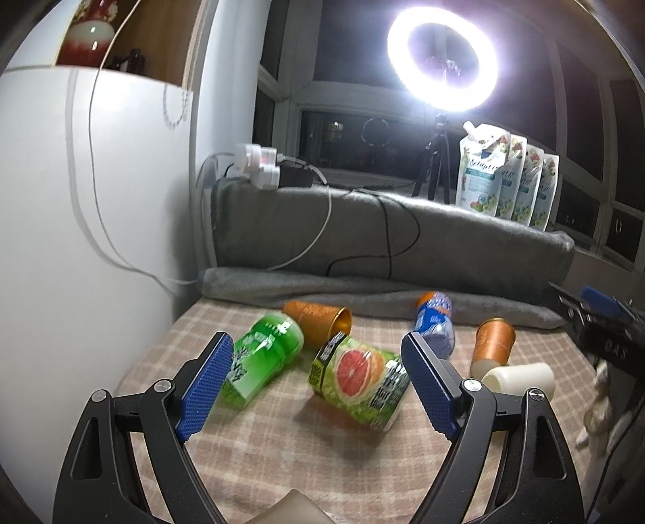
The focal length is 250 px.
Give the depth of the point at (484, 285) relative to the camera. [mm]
427 millimeters
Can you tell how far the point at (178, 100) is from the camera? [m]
0.308 meters
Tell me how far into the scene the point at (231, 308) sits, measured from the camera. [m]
0.414 meters
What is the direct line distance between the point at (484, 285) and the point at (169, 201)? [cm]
62.1 centimeters
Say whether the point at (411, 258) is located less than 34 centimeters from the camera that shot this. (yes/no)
no
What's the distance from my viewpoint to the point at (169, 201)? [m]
0.368 meters
